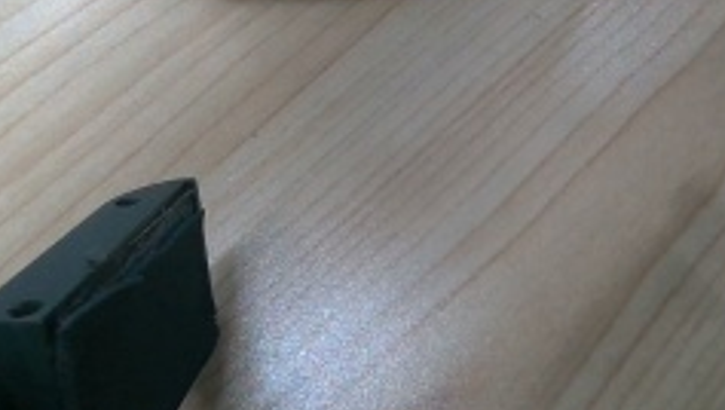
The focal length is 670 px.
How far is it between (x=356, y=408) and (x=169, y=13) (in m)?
0.083

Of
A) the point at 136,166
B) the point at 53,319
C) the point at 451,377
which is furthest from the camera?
the point at 136,166

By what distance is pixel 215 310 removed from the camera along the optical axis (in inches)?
4.03

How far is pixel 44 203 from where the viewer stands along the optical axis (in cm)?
11.6

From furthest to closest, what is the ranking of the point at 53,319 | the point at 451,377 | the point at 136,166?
the point at 136,166
the point at 451,377
the point at 53,319

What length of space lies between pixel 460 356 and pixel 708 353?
3.8 centimetres

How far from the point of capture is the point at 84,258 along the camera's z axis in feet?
0.244

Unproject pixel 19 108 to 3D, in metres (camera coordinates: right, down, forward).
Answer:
(-0.060, -0.017, 0.125)

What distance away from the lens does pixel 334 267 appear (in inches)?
4.19

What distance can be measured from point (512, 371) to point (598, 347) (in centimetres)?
1.4

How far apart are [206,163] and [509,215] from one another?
0.052 m

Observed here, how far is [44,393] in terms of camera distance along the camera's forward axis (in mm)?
65

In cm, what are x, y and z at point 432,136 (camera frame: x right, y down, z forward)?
(1.3, -1.2, 11.6)

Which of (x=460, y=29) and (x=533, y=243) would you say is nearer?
(x=533, y=243)

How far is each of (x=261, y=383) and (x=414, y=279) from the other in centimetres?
2.8

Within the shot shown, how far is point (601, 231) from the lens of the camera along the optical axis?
0.105 meters

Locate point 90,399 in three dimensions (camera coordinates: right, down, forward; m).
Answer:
(-0.027, 0.019, 0.068)

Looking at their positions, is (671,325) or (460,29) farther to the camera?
(460,29)

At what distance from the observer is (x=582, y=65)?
0.120m

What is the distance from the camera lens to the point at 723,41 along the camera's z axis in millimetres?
121

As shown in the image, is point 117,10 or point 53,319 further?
point 117,10

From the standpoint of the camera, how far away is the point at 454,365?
98 millimetres
